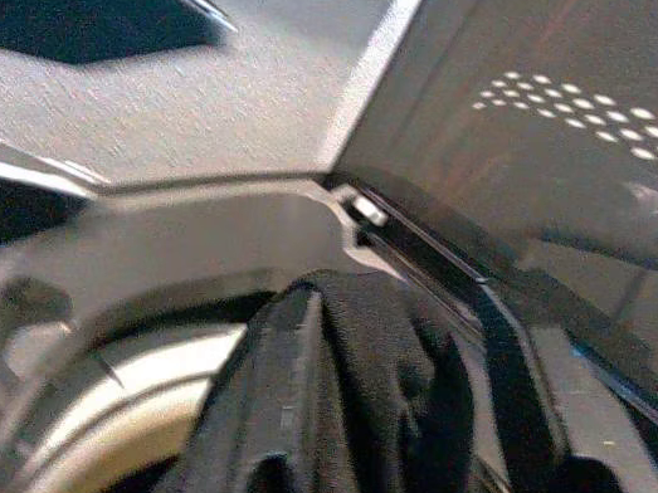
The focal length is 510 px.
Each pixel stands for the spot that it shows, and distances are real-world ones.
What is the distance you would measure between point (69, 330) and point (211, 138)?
0.262m

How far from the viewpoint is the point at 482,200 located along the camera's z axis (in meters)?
0.363

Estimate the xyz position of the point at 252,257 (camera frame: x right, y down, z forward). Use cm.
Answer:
(-5.6, 0.8, 37.8)

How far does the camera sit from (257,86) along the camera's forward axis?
506mm

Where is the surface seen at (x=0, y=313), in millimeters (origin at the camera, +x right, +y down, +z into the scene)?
(-160, 33, 255)

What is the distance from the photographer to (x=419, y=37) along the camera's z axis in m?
0.378

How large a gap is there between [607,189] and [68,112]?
15.77 inches

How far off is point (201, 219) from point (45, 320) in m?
0.107

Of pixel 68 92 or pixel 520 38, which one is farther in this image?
pixel 68 92

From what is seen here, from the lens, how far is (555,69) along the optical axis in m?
0.321

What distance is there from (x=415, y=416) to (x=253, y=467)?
0.152ft

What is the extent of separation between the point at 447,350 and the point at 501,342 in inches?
0.73

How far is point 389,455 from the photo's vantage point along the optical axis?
0.317 feet

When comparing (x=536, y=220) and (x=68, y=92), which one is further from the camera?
(x=68, y=92)

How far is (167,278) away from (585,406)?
1.017 ft

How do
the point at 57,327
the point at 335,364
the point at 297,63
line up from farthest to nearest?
the point at 297,63 → the point at 57,327 → the point at 335,364

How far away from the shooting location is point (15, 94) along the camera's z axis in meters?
0.379

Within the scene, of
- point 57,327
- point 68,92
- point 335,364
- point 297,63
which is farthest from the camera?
point 297,63

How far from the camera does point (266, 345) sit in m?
0.084

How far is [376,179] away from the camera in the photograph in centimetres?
41.9

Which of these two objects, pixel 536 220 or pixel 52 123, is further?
pixel 52 123

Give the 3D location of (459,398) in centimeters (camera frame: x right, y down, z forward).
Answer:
(2.7, 3.1, 10.4)

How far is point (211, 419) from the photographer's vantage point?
0.071m
